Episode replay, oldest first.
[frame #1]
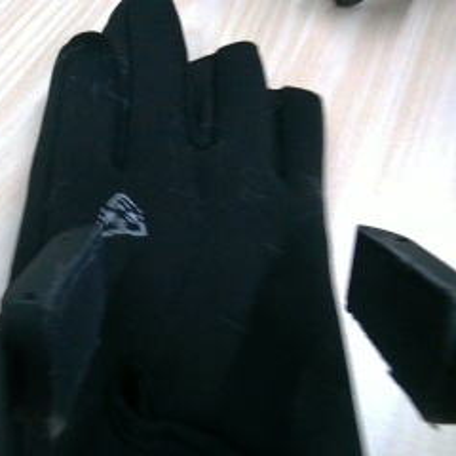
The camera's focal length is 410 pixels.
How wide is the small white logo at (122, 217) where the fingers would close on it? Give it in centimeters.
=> 1.5 centimeters.
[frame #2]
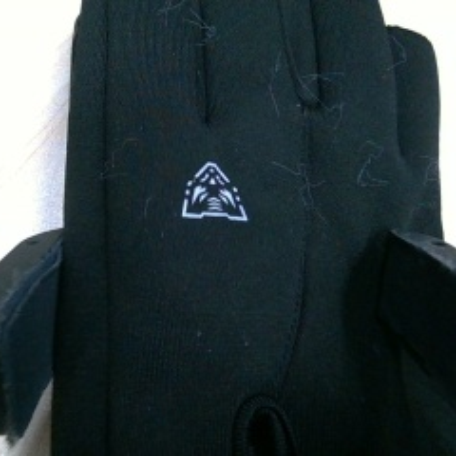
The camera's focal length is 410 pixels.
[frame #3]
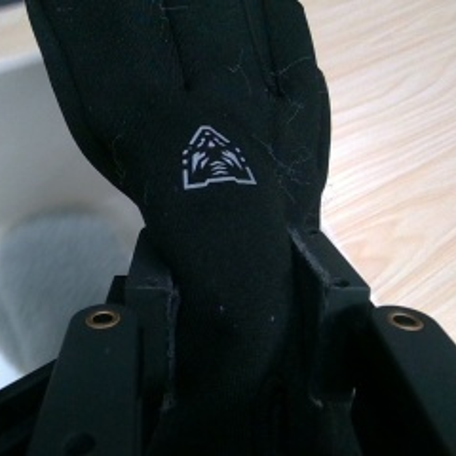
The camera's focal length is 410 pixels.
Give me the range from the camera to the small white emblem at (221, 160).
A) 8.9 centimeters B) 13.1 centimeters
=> A)
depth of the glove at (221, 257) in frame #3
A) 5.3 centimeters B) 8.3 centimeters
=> B)
